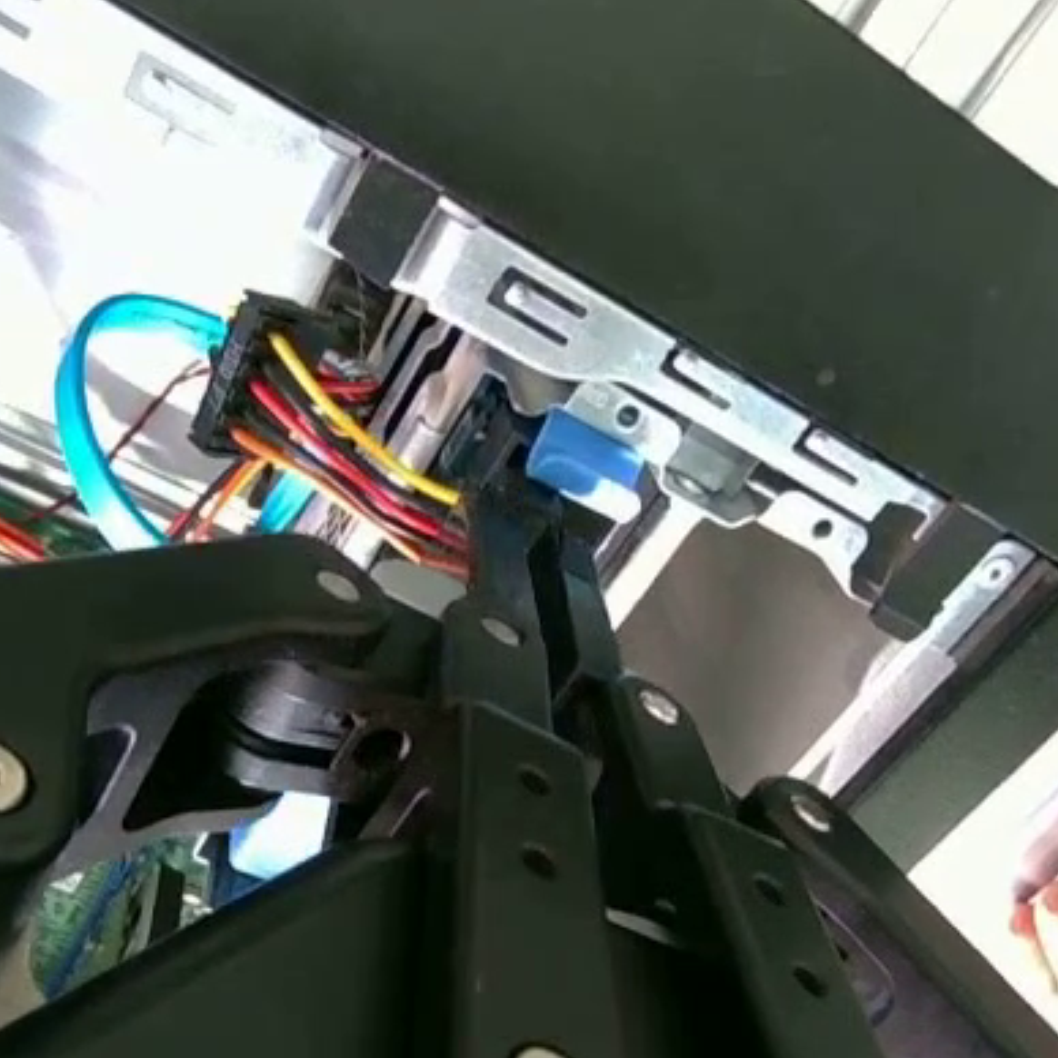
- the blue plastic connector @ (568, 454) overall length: 0.6 in.
